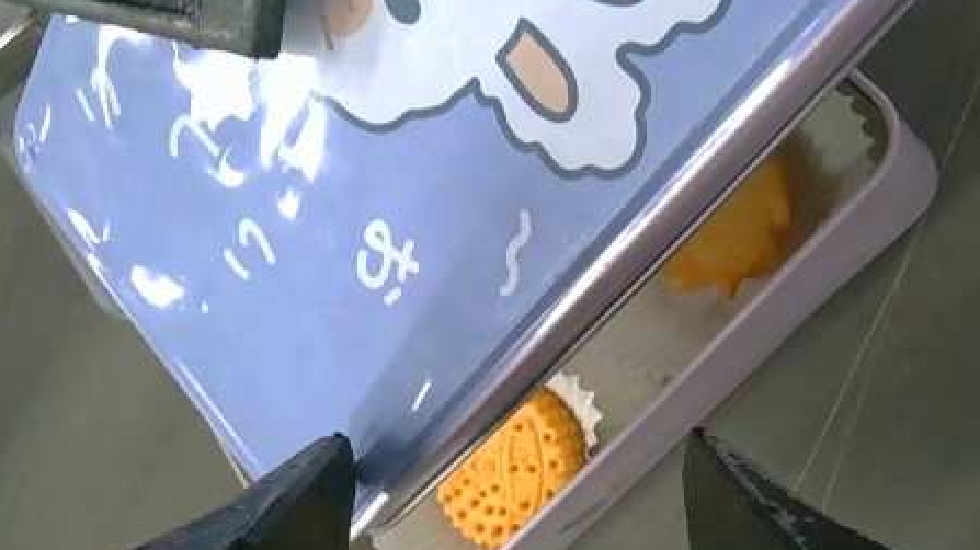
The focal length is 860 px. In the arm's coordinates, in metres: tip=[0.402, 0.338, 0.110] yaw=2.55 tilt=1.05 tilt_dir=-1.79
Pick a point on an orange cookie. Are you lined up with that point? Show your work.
Orange cookie: pixel (514, 465)
Spot straight below the gripper: (519, 454)
Offset right in the image: about -0.051 m
Offset up in the image: about -0.009 m
Image right, in the arm's axes = (cos(yaw), sin(yaw)) = (cos(2.55), sin(2.55)) = (-0.830, 0.558)
Image up, in the arm's axes = (-sin(yaw), cos(yaw)) = (-0.558, -0.830)
Move = offset right * image right + offset up * image up = -0.051 * (-0.830, 0.558) + (-0.009) * (-0.558, -0.830) = (0.047, -0.021) m
Target = tip + move = (0.402, 0.338) + (0.047, -0.021) = (0.449, 0.317) m
Length of the move = sqrt(0.047^2 + (-0.021)^2) = 0.051 m
Lined up (within 0.02 m)? 0.051 >= 0.02, so no
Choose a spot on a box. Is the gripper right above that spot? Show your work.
Box: pixel (805, 275)
Spot straight below the gripper: (519, 454)
Offset right in the image: about 0.035 m
Offset up in the image: about 0.036 m
Image right, in the arm's axes = (cos(yaw), sin(yaw)) = (cos(2.55), sin(2.55)) = (-0.830, 0.558)
Image up, in the arm's axes = (-sin(yaw), cos(yaw)) = (-0.558, -0.830)
Move = offset right * image right + offset up * image up = 0.035 * (-0.830, 0.558) + 0.036 * (-0.558, -0.830) = (-0.049, -0.010) m
Target = tip + move = (0.402, 0.338) + (-0.049, -0.010) = (0.353, 0.328) m
Length of the move = sqrt((-0.049)^2 + (-0.010)^2) = 0.050 m
Lined up (within 0.02 m)? 0.050 >= 0.02, so no
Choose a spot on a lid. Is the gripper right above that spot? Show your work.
Lid: pixel (500, 93)
Spot straight below the gripper: (519, 454)
Offset right in the image: about 0.011 m, after correcting for the viewing angle (in raw pixels, the point is left of the landing spot)
Offset up in the image: about 0.055 m
Image right, in the arm's axes = (cos(yaw), sin(yaw)) = (cos(2.55), sin(2.55)) = (-0.830, 0.558)
Image up, in the arm's axes = (-sin(yaw), cos(yaw)) = (-0.558, -0.830)
Move = offset right * image right + offset up * image up = 0.011 * (-0.830, 0.558) + 0.055 * (-0.558, -0.830) = (-0.040, -0.040) m
Target = tip + move = (0.402, 0.338) + (-0.040, -0.040) = (0.362, 0.298) m
Length of the move = sqrt((-0.040)^2 + (-0.040)^2) = 0.057 m
Lined up (within 0.02 m)? 0.057 >= 0.02, so no
